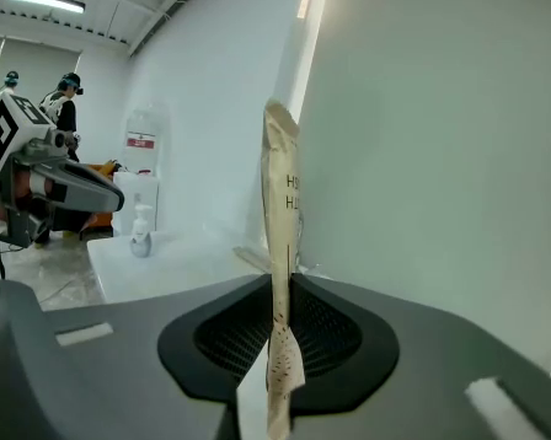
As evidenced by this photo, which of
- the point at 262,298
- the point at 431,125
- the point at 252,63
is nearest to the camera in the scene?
the point at 262,298

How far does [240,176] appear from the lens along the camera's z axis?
724 mm

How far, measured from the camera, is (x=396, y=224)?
54.6 centimetres

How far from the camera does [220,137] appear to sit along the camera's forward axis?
0.776 metres

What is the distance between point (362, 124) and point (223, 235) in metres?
0.712

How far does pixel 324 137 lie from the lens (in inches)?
25.50

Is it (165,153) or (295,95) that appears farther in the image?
(165,153)

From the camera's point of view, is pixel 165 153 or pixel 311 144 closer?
pixel 311 144

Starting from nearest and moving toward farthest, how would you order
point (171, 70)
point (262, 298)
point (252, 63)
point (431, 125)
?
point (262, 298), point (431, 125), point (252, 63), point (171, 70)

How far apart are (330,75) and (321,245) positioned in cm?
68.9

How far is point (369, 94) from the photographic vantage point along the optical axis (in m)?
0.515

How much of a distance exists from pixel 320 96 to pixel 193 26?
1326mm

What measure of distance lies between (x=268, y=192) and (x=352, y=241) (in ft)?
2.007

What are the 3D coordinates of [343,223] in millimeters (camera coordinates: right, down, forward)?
(247, 15, 653)

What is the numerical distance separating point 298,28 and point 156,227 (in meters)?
1.590

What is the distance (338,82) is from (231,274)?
2.651 feet

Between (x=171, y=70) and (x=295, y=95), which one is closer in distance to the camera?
(x=295, y=95)

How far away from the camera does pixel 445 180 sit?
0.433 metres

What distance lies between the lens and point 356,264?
2.120 feet

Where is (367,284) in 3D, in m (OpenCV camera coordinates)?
(0.327, 0.244, 0.629)

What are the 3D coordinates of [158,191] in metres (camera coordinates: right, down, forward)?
(-0.897, -0.193, 1.285)

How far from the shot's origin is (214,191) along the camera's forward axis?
836 mm

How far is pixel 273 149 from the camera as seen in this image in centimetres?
10.4
